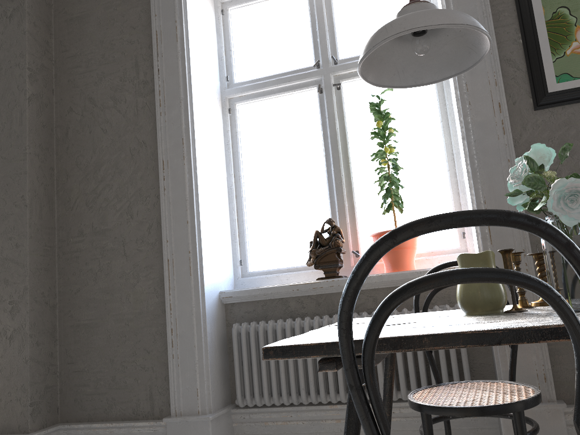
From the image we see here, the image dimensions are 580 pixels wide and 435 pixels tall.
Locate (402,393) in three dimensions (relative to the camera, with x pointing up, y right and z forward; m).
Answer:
(-0.82, 0.42, 2.33)

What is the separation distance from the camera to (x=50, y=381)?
8.79ft

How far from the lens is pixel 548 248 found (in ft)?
3.72

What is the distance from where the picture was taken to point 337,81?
2.93 m

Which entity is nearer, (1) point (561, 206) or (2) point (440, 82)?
(1) point (561, 206)

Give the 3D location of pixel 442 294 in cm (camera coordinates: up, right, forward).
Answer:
(-37, 64, 244)

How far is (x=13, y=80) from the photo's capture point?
283cm

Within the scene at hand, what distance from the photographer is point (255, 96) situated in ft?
10.0

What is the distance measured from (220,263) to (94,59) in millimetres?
1425

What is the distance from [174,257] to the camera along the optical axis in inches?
102

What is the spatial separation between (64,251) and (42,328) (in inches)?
16.9

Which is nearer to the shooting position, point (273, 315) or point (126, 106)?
point (273, 315)

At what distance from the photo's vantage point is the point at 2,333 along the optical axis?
263 cm

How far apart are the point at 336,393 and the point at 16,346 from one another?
5.46ft

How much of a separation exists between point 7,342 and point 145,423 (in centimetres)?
85

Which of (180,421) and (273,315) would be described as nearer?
(180,421)

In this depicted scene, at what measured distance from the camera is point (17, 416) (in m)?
2.54

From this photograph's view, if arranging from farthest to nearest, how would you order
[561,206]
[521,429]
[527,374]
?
[527,374] → [521,429] → [561,206]

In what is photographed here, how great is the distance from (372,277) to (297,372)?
62 centimetres

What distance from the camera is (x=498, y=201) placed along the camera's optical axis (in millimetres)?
2192

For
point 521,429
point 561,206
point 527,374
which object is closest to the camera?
point 561,206

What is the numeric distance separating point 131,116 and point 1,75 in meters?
0.79

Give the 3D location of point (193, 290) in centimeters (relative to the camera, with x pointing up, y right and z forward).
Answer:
(-37, -60, 254)
